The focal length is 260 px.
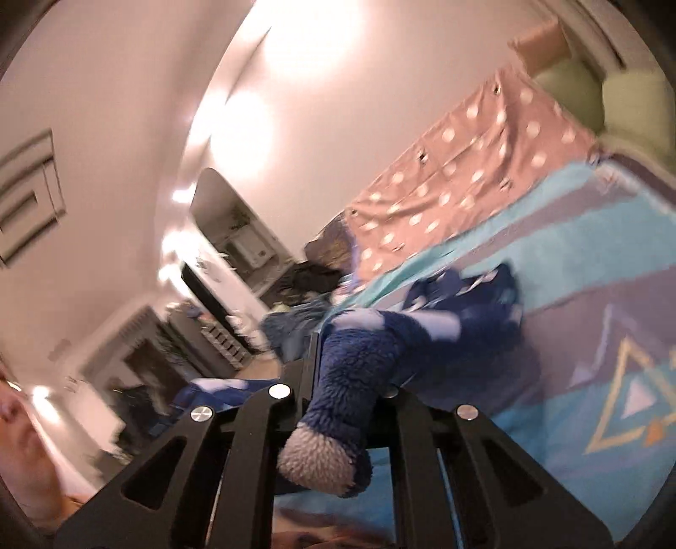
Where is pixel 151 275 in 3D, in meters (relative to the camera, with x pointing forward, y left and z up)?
(3.796, 3.255, -0.018)

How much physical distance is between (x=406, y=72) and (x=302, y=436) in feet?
5.48

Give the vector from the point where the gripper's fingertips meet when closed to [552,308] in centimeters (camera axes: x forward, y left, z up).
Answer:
(18.9, -36.3, -2.1)

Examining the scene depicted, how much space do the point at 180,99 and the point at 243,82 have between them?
587mm

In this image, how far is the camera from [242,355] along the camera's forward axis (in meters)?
4.16

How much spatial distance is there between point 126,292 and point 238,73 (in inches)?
164.07

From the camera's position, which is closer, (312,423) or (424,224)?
(312,423)

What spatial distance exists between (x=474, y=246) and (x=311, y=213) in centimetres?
140.3

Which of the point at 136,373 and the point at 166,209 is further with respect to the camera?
the point at 136,373

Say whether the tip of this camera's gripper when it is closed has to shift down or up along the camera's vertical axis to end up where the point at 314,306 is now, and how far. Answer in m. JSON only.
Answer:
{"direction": "down", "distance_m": 0.141}

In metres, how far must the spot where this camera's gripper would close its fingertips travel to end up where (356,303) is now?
1.13

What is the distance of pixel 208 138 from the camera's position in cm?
210.4

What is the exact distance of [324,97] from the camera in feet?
4.76

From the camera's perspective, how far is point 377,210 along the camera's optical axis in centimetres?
154.6

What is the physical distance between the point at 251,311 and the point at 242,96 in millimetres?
2744

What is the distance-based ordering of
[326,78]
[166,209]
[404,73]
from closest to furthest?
[404,73]
[326,78]
[166,209]

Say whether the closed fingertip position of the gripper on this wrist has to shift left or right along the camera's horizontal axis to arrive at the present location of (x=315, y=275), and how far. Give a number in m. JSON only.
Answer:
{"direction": "left", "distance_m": 0.129}

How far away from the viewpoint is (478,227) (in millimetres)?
905

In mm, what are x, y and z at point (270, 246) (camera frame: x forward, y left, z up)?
(4336, 1105, 474)

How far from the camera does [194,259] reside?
11.735 ft

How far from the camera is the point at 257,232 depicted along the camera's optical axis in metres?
4.28

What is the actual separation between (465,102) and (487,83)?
182 millimetres

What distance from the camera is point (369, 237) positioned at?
1602 millimetres

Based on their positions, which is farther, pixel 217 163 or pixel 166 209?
pixel 166 209

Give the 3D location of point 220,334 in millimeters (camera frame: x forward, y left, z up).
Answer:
(4210, 2021, -1064)

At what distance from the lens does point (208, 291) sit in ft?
12.61

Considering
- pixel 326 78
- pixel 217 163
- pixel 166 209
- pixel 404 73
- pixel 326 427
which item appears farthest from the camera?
pixel 166 209
